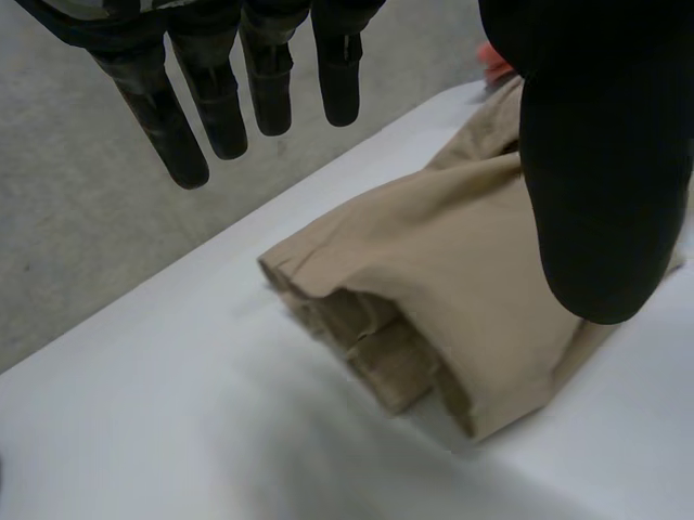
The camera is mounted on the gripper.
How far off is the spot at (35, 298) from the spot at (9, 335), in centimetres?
5.6 centimetres.
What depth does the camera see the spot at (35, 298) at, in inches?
22.5 inches.
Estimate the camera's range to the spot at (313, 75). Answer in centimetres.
76.9 centimetres.
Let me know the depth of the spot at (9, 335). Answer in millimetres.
561 millimetres.
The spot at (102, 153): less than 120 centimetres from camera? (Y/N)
Y.
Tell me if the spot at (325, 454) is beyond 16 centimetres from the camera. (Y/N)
Y.
